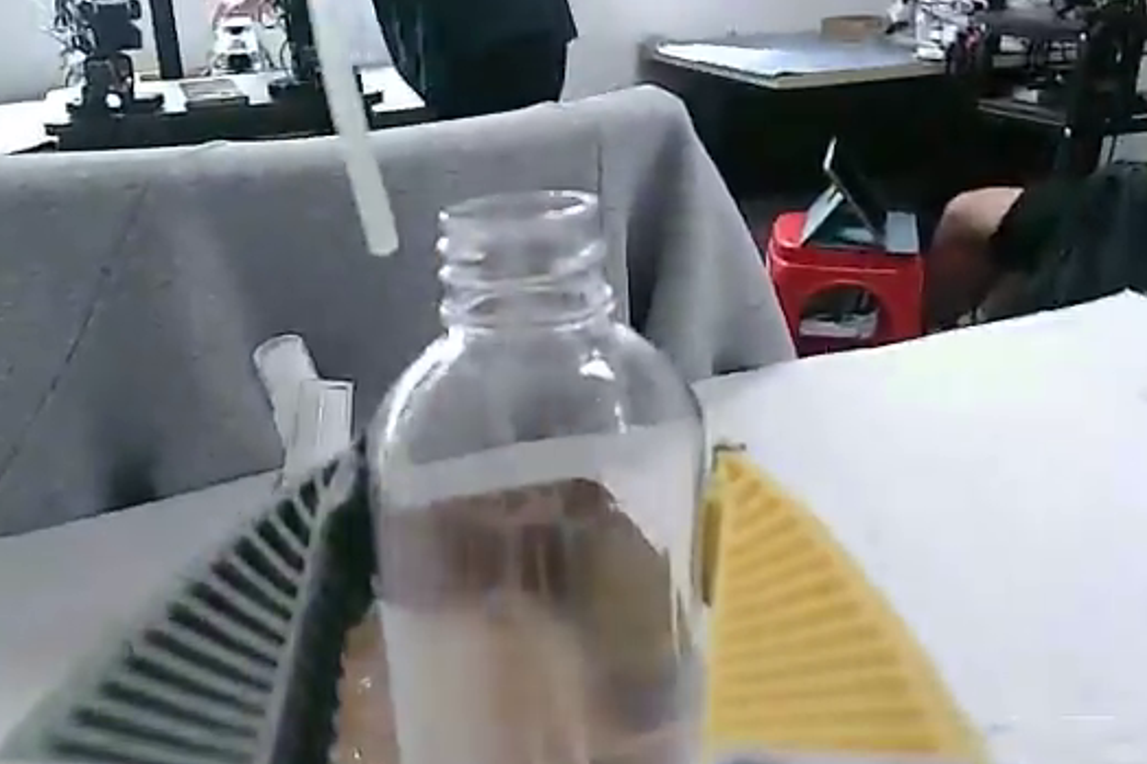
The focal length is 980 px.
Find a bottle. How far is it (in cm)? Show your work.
Position in the image: (535, 447)
Endpoints: (373, 492), (699, 492)
Size in the image = 699 - 373 = 326 px
True size ≈ 3.9 cm
Depth = focal length × true size / size in the image = 980 × 3.9 / 326 = 11.7 cm
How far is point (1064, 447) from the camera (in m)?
0.527
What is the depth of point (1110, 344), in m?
0.646
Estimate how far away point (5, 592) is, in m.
0.462
